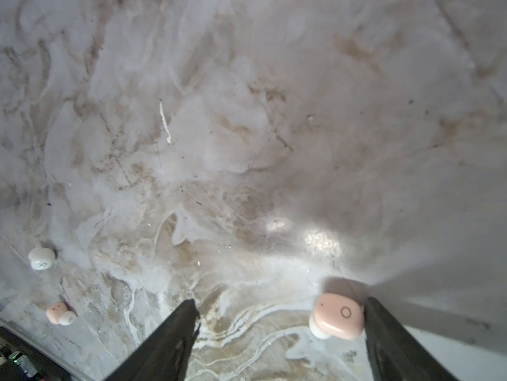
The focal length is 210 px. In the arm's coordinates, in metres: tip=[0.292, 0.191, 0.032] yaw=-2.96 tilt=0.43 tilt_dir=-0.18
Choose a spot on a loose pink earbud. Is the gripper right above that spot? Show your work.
Loose pink earbud: pixel (337, 317)
Spot straight below the gripper: (291, 284)
Error right in the picture ≈ 0.025 m
Error up in the picture ≈ -0.002 m
Picture right, in the arm's axes = (cos(yaw), sin(yaw)) = (cos(-2.96), sin(-2.96)) = (-0.984, -0.181)
Picture up, in the arm's axes = (-sin(yaw), cos(yaw)) = (0.181, -0.984)
Move = error right × picture right + error up × picture up = 0.025 × (-0.984, -0.181) + (-0.002) × (0.181, -0.984) = (-0.025, -0.003) m
Goal = tip + move = (0.292, 0.191) + (-0.025, -0.003) = (0.267, 0.188) m
Length of the move = √((-0.025)² + (-0.003)²) = 0.025 m
Lined up (within 0.02 m)? 0.025 ≥ 0.02, so no
